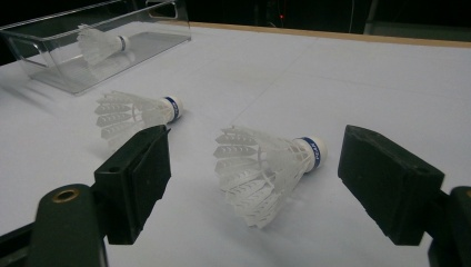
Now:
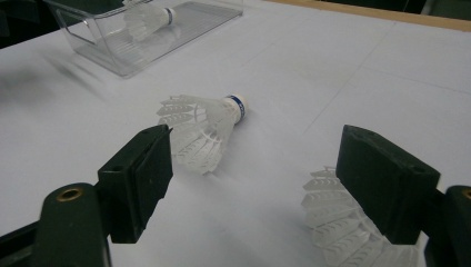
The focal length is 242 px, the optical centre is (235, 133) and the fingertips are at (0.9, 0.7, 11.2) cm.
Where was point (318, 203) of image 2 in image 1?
[229, 169]
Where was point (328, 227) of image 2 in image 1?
[239, 188]
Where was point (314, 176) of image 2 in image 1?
[220, 143]
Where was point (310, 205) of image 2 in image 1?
[223, 171]
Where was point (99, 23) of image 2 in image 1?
[49, 46]
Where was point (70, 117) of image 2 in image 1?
[18, 131]
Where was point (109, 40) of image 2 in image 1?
[63, 66]
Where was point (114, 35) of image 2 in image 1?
[70, 62]
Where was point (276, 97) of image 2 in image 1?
[210, 99]
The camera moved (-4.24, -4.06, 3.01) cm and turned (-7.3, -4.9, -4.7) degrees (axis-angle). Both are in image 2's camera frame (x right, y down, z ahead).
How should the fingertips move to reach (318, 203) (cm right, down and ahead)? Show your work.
Same point in image 1: (229, 169)
Lens distortion: small
Corrected for the turn = (229, 169) rotated by (7.3, 4.9, 4.7) degrees = (248, 138)
Parallax in x = 248 − 318 = -70 px
Pixels from centre = 248 − 235 = 13 px
Depth = (focal length × move right − pixels from centre × move ahead) ÷ parallax = (242 × (-4.24) − 13 × 3.01) ÷ (-70) = (-1026.08 − 39.13) ÷ (-70) = -1065.21 ÷ (-70) = 15.2 cm
Right of the camera = (x − centre x) × depth ÷ focal length = (318 − 235) × 15.2 ÷ 242 = 5.2 cm
Down from the camera = (y − centre y) × depth ÷ focal length = (203 − 133) × 15.2 ÷ 242 = 4.4 cm
Offset = (right, down, depth) − fingertips = (5.2, 4.4, 15.2) − (0.9, 0.7, 11.2) = (4.3, 3.7, 4.0) cm
Is that point where the fingertips would close? no
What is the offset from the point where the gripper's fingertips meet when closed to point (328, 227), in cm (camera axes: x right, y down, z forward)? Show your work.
Same point in image 1: (239, 188)
Lens distortion: small
Corrected for the turn = (239, 188) rotated by (7.3, 4.9, 4.7) degrees = (256, 157)
Parallax in x = 256 − 328 = -72 px
Pixels from centre = 256 − 235 = 21 px
Depth = (focal length × move right − pixels from centre × move ahead) ÷ parallax = (242 × (-4.24) − 21 × 3.01) ÷ (-72) = (-1026.08 − 63.21) ÷ (-72) = -1089.29 ÷ (-72) = 15.1 cm
Right of the camera = (x − centre x) × depth ÷ focal length = (328 − 235) × 15.1 ÷ 242 = 5.8 cm
Down from the camera = (y − centre y) × depth ÷ focal length = (227 − 133) × 15.1 ÷ 242 = 5.9 cm
Offset = (right, down, depth) − fingertips = (5.8, 5.9, 15.1) − (0.9, 0.7, 11.2) = (4.9, 5.2, 3.9) cm
Is that point where the fingertips would close? no
